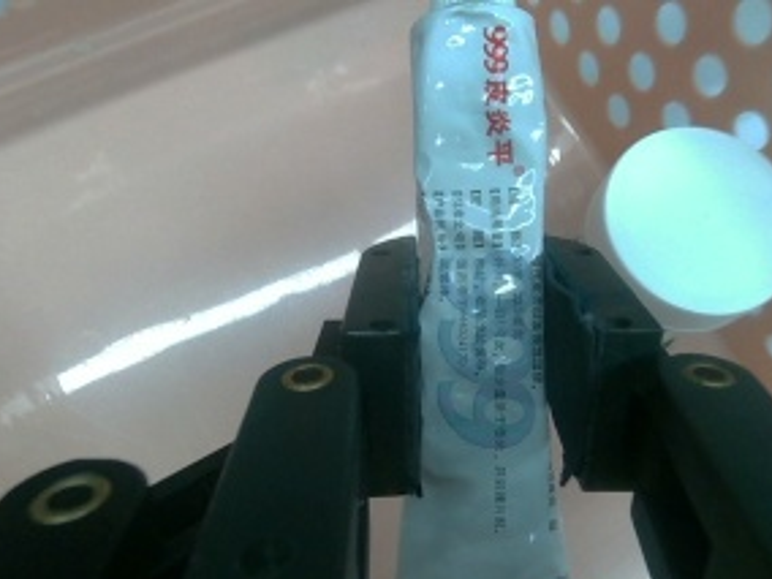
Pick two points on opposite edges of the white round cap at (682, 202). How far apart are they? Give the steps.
Actual span ~ 4.0 cm
Edge pixels: (632, 145), (767, 301)
Span in pixels = sqrt((767 - 632)**2 + (301 - 145)**2) = 206 px
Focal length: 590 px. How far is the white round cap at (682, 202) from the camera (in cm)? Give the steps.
Distance from the camera = focal length * actual span / span in pixels = 590 * 4.0 / 206 = 11.5 cm
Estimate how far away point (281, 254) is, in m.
0.164
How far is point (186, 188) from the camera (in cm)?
16.7
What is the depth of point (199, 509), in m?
0.072
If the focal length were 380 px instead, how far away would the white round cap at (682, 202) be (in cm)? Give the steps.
Distance from the camera = focal length * actual span / span in pixels = 380 * 4.0 / 206 = 7.4 cm
